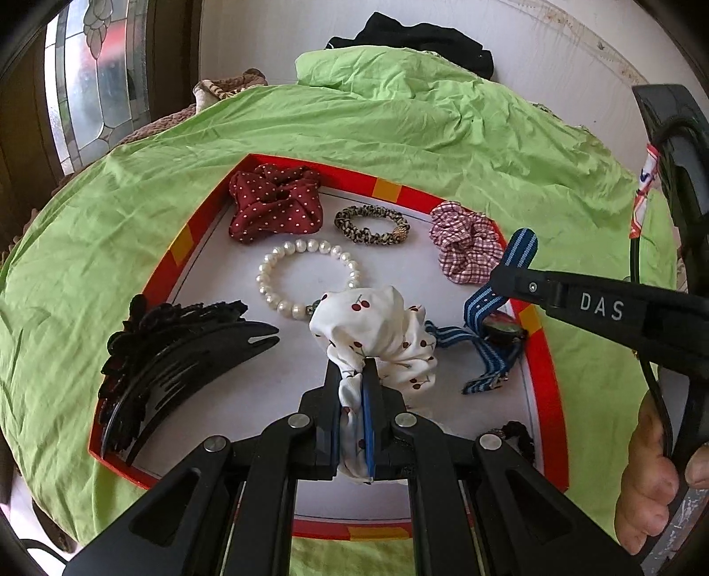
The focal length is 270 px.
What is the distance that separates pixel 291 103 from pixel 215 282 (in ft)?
1.257

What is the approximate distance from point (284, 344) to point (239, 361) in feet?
0.093

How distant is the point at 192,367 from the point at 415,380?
0.106 metres

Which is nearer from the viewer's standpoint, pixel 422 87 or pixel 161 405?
pixel 161 405

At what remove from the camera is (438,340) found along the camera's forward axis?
0.163 m

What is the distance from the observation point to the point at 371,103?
1.216 ft

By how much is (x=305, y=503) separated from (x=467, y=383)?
11.8 cm

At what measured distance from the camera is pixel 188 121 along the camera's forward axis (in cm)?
30.6

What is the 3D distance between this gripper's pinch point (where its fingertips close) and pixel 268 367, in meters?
0.046

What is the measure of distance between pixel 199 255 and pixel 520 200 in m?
0.448

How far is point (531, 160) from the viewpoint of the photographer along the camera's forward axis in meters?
0.407

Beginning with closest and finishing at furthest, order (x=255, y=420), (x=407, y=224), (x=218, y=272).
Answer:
1. (x=255, y=420)
2. (x=218, y=272)
3. (x=407, y=224)

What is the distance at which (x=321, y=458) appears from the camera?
0.221ft

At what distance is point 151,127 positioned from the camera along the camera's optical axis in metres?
0.337

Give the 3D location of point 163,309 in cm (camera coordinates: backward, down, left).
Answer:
(-10.5, 0.6, 8.8)

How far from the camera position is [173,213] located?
0.192 metres

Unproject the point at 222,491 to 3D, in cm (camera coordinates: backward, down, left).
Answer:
(-5.1, 5.1, 3.4)

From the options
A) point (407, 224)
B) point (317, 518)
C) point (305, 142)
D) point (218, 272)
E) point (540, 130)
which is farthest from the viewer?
point (540, 130)

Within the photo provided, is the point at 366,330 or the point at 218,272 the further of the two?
the point at 218,272

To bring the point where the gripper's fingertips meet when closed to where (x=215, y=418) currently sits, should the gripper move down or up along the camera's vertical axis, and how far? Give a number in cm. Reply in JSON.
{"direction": "down", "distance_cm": 2.7}

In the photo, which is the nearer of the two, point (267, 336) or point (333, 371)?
point (333, 371)

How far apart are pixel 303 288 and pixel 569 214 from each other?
0.539 meters

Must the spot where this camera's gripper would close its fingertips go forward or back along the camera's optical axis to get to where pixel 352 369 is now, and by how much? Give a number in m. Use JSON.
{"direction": "back", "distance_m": 0.025}

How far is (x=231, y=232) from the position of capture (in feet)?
0.581

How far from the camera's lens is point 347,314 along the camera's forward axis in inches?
4.23

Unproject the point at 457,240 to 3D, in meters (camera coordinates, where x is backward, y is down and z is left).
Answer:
(-0.204, -0.045, -0.084)

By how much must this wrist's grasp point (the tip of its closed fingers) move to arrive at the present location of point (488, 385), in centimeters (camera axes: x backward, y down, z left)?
(-1.7, 2.0, -8.4)
